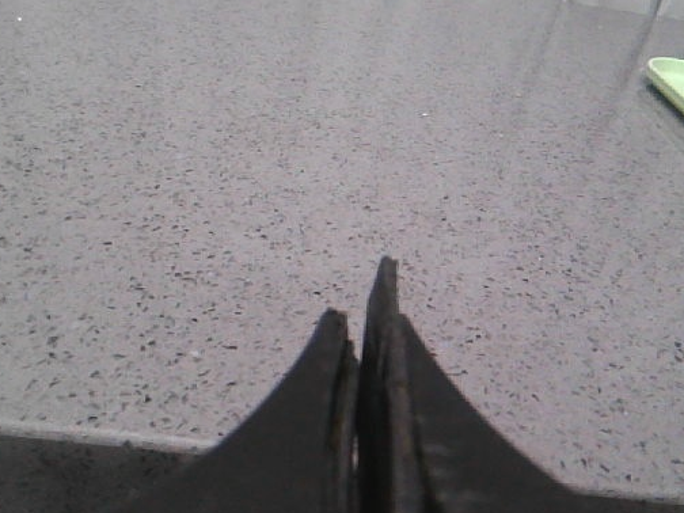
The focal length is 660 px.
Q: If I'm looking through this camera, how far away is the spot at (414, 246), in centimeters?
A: approx. 26.3 centimeters
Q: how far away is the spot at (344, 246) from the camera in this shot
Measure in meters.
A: approx. 0.257 meters
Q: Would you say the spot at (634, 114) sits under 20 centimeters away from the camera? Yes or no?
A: no
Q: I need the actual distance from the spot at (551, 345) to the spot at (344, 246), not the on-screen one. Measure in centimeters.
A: approx. 8.4 centimeters
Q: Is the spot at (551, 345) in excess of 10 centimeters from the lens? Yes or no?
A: yes
